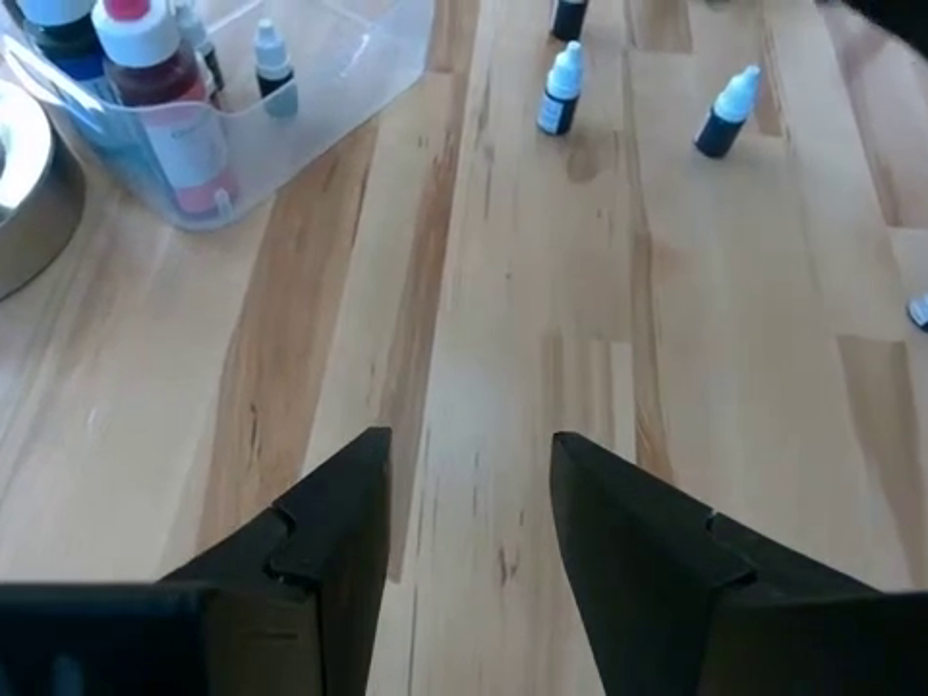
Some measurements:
In this image, the white cap at pixel (737, 99) sits on the gripper's right.
For the fingertips to be even with the white cap at pixel (737, 99), the arm must advance 24.2 cm.
For the fingers to point right at the white cap at pixel (737, 99), the wrist-cam view says move up.
